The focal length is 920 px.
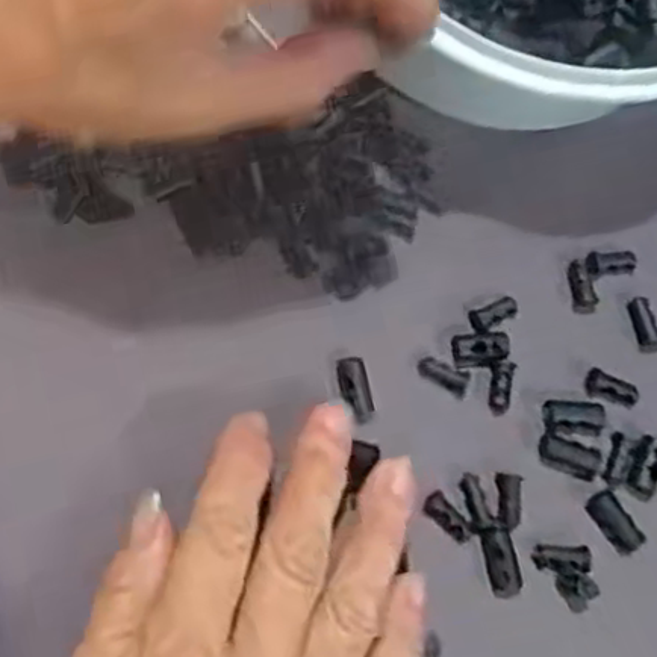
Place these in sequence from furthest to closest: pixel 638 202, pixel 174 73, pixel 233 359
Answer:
pixel 638 202 > pixel 233 359 > pixel 174 73

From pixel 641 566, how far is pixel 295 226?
15.7 cm

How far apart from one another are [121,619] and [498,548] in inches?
4.91

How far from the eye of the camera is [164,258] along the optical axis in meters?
0.329

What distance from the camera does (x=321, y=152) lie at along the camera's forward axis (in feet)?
1.109

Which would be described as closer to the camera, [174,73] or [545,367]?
[174,73]

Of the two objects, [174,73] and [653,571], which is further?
[653,571]

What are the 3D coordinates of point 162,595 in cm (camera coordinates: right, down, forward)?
(-4.9, 7.4, 27.6)

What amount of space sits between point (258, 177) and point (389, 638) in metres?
0.153

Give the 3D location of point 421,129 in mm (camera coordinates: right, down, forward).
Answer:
(34, -75, 348)

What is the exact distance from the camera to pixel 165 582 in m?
0.278

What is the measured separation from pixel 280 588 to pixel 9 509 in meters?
0.094

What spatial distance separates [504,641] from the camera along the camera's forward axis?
33.1 cm

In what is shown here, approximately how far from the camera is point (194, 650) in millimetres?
272

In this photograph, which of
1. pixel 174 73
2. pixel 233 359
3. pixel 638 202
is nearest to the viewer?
pixel 174 73

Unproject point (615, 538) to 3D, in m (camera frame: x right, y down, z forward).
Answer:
(0.090, 0.064, 0.341)

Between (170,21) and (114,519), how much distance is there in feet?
0.576

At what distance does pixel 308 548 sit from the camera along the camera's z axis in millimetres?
293

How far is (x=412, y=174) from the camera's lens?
1.133ft

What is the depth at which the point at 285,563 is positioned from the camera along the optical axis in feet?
0.950

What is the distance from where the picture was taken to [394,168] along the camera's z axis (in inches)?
13.54

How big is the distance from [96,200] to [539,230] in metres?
0.162
